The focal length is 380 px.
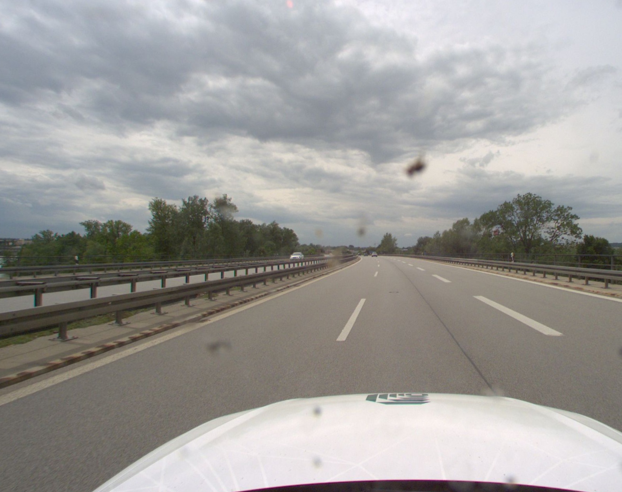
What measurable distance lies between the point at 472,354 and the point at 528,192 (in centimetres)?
6529

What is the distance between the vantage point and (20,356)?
6346 mm

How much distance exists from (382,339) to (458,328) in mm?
1552

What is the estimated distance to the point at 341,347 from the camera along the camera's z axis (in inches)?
238

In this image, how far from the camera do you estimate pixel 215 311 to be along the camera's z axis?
1099 cm

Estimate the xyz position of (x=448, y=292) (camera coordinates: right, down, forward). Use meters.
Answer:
(4.92, 1.64, 12.80)

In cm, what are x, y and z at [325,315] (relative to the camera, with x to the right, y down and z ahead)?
(42, 164, 926)

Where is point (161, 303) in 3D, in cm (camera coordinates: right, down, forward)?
(-370, 147, 1094)

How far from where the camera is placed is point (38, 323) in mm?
6666

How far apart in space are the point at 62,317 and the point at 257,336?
9.79 feet

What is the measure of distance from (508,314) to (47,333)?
878 centimetres

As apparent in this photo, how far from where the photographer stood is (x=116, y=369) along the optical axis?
5769mm

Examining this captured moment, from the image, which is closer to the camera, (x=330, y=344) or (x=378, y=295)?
(x=330, y=344)

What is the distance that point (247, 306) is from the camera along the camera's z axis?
11.8 metres

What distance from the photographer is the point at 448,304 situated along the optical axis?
986 centimetres

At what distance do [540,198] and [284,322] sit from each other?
61.4m

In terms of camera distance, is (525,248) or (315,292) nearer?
(315,292)

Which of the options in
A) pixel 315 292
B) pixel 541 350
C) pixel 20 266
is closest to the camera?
pixel 541 350

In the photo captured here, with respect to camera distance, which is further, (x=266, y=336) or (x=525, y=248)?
(x=525, y=248)

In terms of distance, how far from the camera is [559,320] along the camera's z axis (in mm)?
6807

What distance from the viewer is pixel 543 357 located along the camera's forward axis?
15.1 ft

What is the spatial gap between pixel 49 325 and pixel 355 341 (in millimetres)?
5559

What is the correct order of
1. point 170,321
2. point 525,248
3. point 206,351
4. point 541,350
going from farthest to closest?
point 525,248 → point 170,321 → point 206,351 → point 541,350
